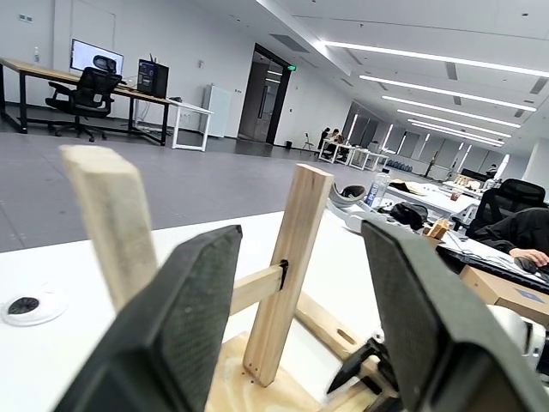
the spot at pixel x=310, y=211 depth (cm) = 20.9
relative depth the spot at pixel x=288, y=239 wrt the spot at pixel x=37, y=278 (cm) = -10.6
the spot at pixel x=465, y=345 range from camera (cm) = 5.0
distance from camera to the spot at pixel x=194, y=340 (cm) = 6.5
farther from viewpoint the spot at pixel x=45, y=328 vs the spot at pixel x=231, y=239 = spot at pixel x=45, y=328
